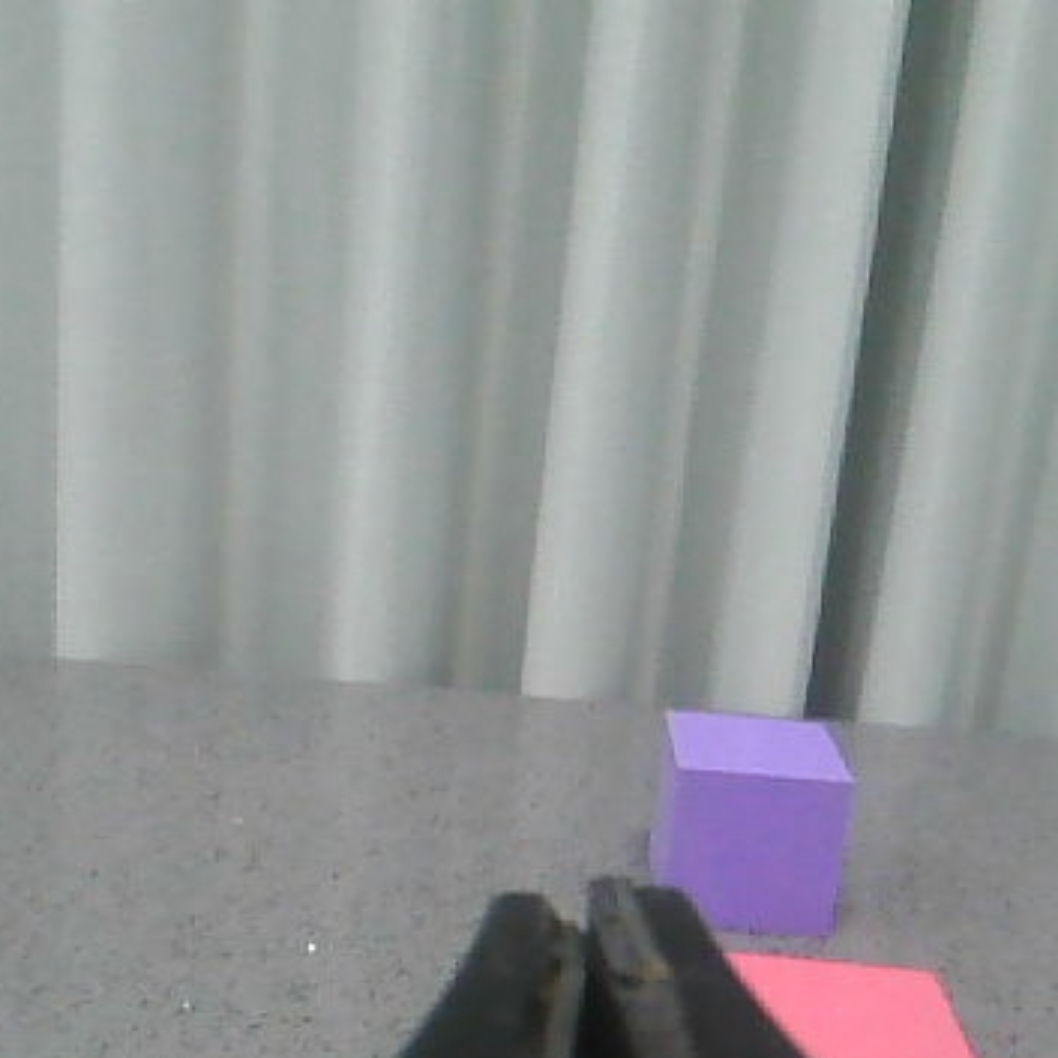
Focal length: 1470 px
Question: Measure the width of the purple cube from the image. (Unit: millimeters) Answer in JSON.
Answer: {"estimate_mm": 65}

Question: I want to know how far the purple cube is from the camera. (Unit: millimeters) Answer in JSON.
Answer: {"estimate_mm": 498}

